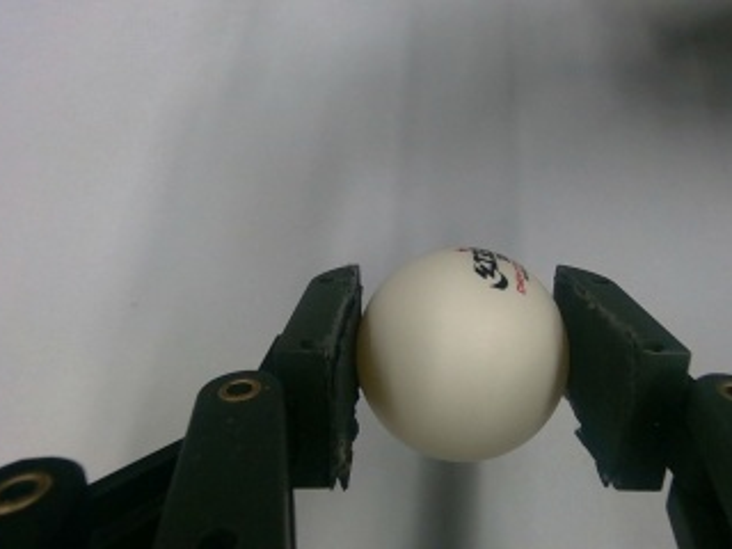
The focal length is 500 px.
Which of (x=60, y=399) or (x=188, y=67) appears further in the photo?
(x=188, y=67)

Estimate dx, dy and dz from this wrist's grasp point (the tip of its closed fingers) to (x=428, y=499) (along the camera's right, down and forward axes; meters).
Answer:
(-0.003, 0.055, 0.025)

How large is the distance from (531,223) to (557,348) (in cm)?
10.3

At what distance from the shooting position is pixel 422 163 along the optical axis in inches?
7.12

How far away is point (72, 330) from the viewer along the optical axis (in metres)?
0.171

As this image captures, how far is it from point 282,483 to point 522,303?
4.0cm

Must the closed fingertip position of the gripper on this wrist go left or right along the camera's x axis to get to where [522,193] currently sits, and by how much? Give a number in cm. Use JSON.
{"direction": "right", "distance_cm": 3.5}

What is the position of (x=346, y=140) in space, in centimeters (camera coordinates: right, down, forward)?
(-0.7, -5.0, 18.9)

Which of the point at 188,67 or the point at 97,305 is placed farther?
the point at 188,67

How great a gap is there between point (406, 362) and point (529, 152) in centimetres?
13.4

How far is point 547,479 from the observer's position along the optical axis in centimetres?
13.4

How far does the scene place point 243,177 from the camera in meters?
0.188

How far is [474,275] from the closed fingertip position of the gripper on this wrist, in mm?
41

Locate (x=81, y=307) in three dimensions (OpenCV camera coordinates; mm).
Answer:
(-94, 11, 174)

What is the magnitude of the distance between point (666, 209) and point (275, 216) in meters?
0.136

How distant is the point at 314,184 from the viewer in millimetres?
183

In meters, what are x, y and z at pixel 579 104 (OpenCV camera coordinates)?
(0.082, -0.066, 0.183)

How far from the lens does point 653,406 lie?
0.063 m

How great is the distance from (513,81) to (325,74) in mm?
75

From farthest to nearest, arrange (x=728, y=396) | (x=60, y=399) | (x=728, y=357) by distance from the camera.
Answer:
(x=60, y=399) → (x=728, y=357) → (x=728, y=396)

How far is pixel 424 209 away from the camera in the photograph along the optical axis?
0.173 meters

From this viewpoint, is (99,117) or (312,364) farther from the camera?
(99,117)

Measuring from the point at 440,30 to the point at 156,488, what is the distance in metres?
0.200

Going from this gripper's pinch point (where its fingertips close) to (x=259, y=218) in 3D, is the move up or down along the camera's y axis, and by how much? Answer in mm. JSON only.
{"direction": "up", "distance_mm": 27}

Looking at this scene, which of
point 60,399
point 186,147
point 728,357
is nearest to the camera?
point 728,357

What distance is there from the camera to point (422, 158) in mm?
182

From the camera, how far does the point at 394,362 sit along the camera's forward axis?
7.2 centimetres
